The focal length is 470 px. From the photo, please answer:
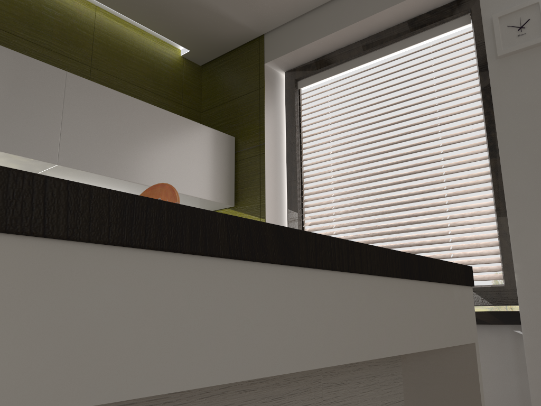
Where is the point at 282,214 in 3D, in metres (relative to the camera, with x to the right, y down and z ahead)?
(0.07, 0.07, 2.73)

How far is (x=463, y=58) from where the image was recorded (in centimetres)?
1327

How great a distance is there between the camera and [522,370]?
5.53 feet

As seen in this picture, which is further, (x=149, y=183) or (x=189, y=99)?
(x=189, y=99)

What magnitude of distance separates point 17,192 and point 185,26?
2606 millimetres

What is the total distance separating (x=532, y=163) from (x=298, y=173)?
4.26 ft

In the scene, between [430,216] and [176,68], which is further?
[430,216]

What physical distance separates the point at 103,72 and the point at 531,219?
2.22 metres

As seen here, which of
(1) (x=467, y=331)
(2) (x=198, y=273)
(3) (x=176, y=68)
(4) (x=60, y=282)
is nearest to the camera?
(4) (x=60, y=282)

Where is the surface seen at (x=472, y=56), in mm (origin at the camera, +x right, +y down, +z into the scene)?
(5737, -4158, 13337)

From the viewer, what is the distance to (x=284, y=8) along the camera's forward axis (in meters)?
2.60

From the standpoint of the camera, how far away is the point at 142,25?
2.74 m

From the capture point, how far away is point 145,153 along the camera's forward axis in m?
2.32

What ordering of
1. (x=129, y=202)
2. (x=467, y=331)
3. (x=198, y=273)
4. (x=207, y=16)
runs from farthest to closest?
(x=207, y=16) → (x=467, y=331) → (x=198, y=273) → (x=129, y=202)

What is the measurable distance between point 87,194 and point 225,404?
20.2 inches

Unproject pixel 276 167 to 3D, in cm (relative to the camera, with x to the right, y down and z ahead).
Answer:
(3, -21, 275)

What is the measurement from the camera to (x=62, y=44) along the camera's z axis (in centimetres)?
243

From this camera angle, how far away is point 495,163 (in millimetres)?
2011

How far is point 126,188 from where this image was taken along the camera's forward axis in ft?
7.71

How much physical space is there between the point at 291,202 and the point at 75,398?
233 cm

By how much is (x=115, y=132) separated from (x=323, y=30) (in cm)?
124

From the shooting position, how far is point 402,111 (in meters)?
12.5

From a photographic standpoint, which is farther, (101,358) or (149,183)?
(149,183)
